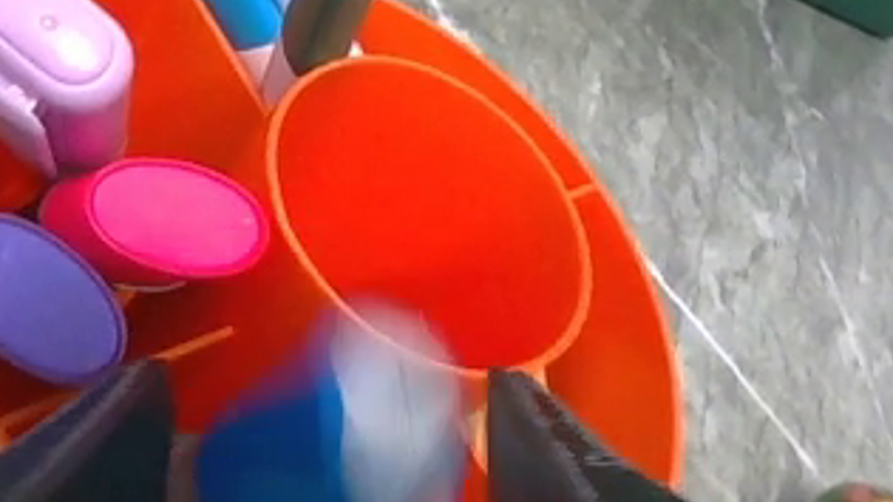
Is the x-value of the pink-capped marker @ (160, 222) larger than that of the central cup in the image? no
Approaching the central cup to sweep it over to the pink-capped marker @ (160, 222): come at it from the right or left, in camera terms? right
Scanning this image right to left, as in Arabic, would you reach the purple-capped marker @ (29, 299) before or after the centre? after
